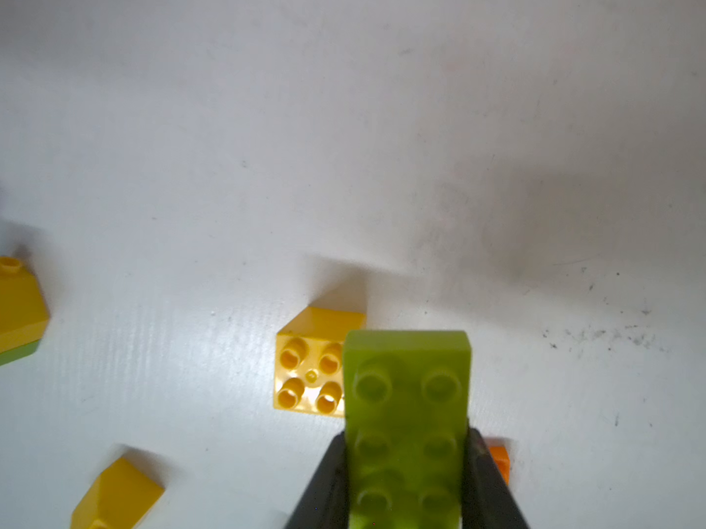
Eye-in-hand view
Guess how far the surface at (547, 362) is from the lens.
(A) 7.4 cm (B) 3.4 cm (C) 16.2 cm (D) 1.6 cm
(C)
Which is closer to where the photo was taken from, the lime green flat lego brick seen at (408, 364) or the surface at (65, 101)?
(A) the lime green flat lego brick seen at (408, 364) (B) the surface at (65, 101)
(A)
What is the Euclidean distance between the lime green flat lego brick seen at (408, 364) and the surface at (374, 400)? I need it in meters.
0.012 m
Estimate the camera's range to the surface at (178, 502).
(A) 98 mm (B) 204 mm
(B)
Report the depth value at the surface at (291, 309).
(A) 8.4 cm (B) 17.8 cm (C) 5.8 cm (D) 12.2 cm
(B)
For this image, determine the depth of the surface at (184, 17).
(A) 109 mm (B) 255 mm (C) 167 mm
(C)
